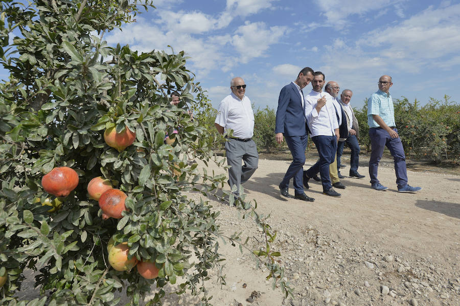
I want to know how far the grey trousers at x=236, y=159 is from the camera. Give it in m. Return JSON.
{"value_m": 4.505}
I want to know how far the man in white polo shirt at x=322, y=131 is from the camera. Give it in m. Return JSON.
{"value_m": 4.885}
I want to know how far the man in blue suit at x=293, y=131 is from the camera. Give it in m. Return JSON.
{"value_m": 4.720}
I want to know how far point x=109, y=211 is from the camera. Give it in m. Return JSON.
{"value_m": 1.689}
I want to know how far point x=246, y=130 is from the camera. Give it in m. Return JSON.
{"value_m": 4.578}
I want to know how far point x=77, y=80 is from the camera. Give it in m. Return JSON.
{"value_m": 1.684}
